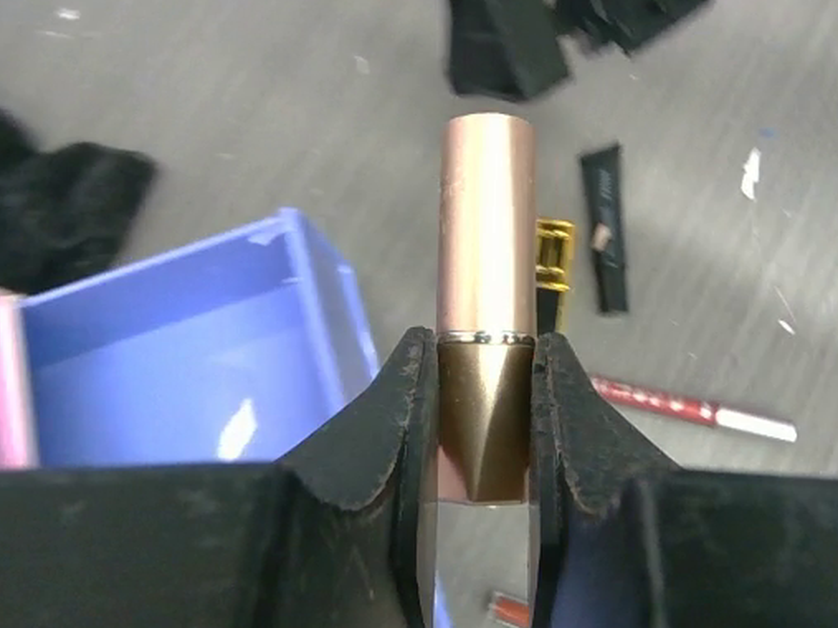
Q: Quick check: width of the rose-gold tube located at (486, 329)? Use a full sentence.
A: Measured across, the rose-gold tube located at (486, 329) comes to 19 millimeters.
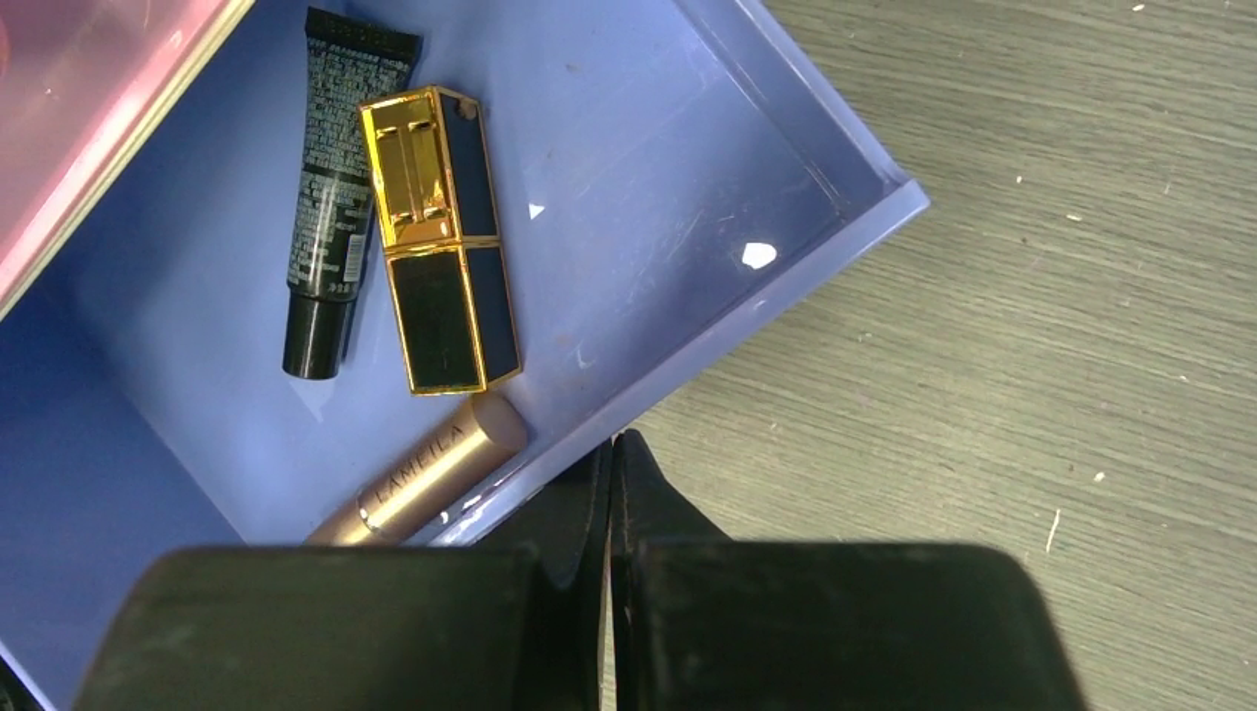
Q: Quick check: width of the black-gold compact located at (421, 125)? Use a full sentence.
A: Measured across, the black-gold compact located at (421, 125) comes to 29 millimeters.
